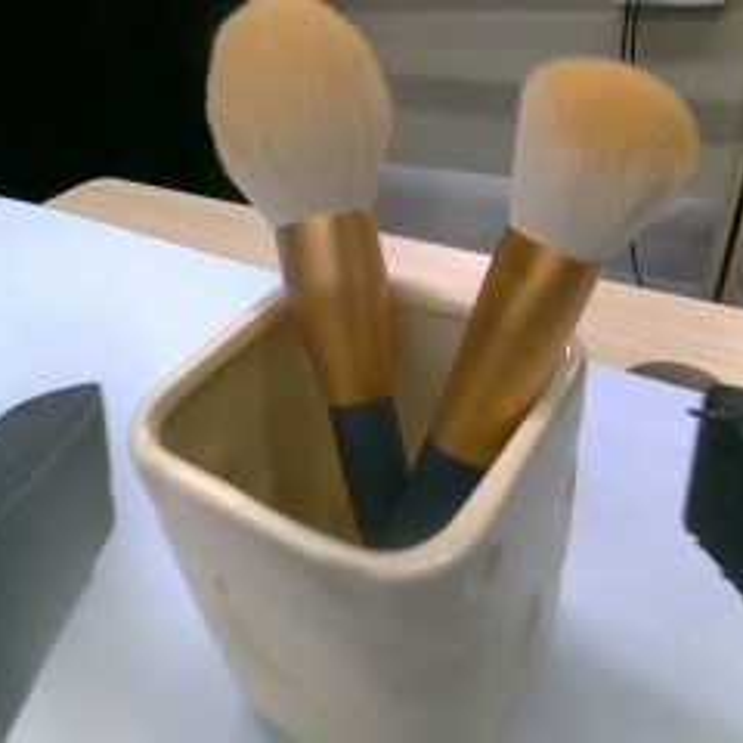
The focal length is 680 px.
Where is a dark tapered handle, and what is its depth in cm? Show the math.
Pixel: (366, 425)
Edges: (361, 405), (386, 529)
Size in pixels = sqrt((386 - 361)^2 + (529 - 405)^2) = 126 px
True size: about 3.2 cm
Depth = focal length * true size / size in pixels = 680 * 3.2 / 126 = 17.3 cm
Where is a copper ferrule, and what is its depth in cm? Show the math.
Pixel: (540, 286)
Edges: (465, 336), (551, 371)
Size in pixels = sqrt((551 - 465)^2 + (371 - 336)^2) = 93 px
True size: about 1.8 cm
Depth = focal length * true size / size in pixels = 680 * 1.8 / 93 = 13.2 cm
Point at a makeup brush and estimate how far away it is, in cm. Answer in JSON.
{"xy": [608, 147], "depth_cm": 10.7}
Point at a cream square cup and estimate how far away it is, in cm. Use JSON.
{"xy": [382, 642], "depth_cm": 12.0}
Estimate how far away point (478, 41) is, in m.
1.325
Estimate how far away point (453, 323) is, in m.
0.169
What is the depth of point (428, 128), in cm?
150.6
